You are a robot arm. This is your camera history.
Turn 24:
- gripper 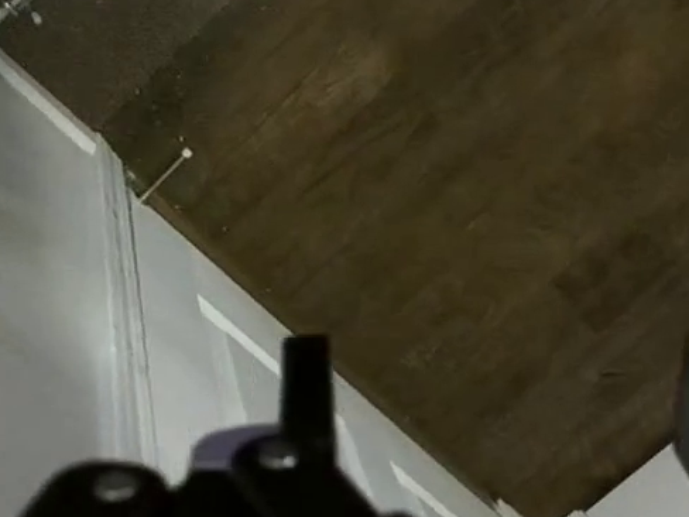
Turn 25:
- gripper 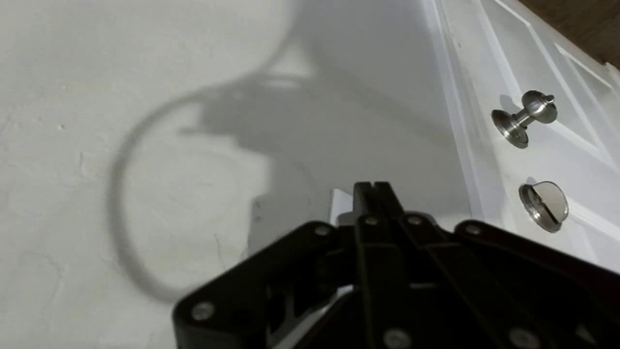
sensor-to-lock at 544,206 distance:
0.4m
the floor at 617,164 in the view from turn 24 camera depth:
1.7m
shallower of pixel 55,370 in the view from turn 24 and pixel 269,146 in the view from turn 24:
pixel 55,370 in the view from turn 24
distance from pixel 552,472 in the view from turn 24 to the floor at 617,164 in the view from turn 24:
0.6m
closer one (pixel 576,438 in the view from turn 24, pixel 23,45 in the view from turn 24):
pixel 23,45 in the view from turn 24
